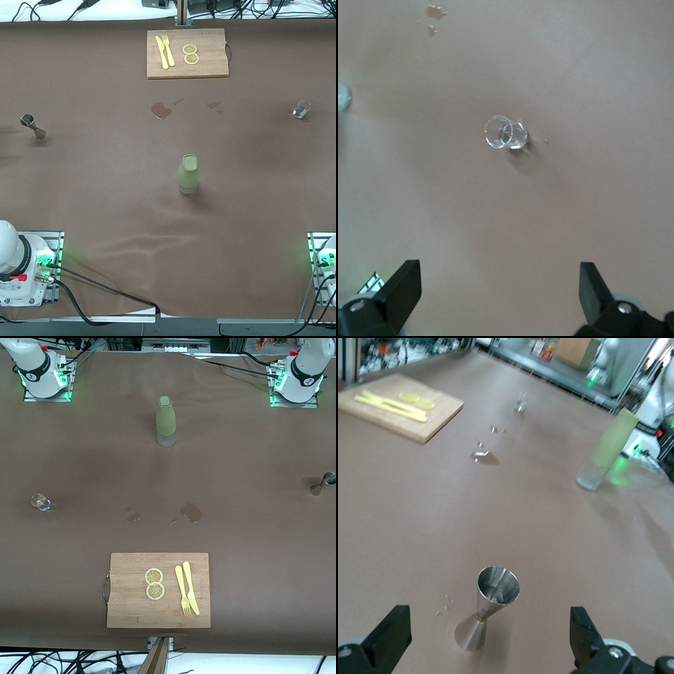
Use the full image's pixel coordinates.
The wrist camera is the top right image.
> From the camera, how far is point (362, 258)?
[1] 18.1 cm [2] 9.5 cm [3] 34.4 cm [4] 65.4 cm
[4] 65.4 cm
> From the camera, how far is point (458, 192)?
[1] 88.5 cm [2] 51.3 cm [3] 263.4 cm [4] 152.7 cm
[2] 51.3 cm
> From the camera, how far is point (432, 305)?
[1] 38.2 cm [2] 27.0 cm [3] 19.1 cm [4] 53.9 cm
[4] 53.9 cm
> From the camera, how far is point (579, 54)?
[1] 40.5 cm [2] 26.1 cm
[1] 40.5 cm
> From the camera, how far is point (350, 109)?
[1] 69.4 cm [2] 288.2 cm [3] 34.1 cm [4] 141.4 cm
[1] 69.4 cm
